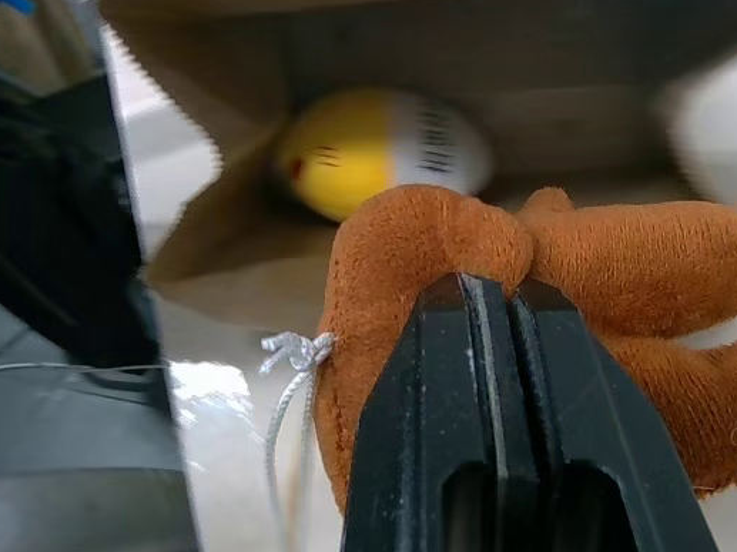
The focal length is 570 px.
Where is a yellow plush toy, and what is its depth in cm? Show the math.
Location: (367, 141)
Opposite edges: (274, 169), (474, 128)
Size in the image = sqrt((474 - 274)**2 + (169 - 128)**2) = 204 px
Physical size ~ 8.4 cm
Distance from the camera = focal length * physical size / size in the image = 570 * 8.4 / 204 = 23.5 cm
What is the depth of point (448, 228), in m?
0.11
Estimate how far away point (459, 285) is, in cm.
9.2
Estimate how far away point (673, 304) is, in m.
0.11
